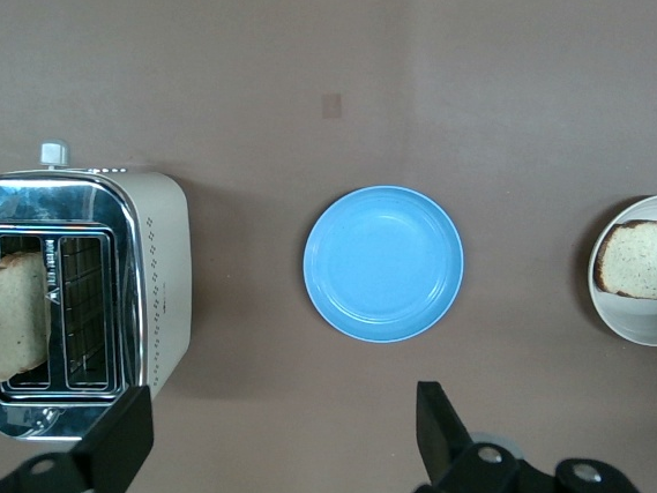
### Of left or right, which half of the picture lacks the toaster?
right

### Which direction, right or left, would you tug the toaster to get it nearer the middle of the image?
right

